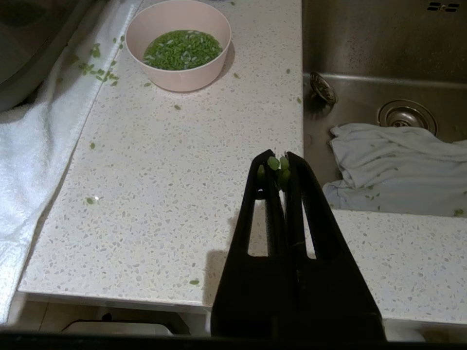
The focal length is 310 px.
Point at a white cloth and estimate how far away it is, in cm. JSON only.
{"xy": [414, 174], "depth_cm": 57.3}
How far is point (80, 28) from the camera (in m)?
0.423
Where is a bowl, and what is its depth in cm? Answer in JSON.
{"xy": [176, 15], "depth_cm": 39.0}
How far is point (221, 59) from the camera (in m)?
0.363
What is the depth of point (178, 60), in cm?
38.1
